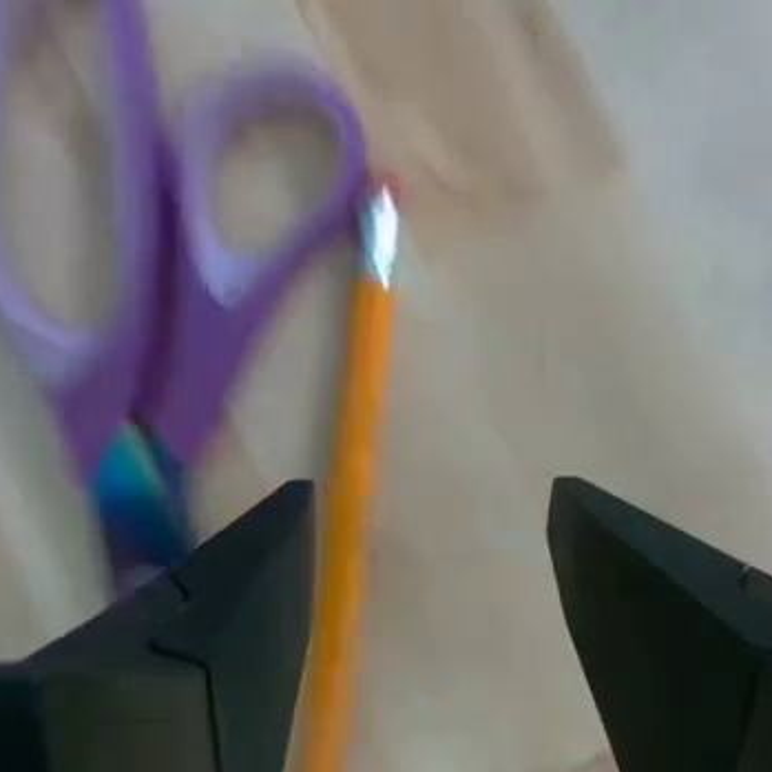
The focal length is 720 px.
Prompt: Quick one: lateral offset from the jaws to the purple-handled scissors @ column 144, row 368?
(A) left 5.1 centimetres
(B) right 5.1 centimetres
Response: A

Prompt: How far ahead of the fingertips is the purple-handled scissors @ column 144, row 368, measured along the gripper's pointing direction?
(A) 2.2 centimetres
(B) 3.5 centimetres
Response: A

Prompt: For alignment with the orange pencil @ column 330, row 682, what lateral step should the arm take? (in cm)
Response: left 1.9 centimetres

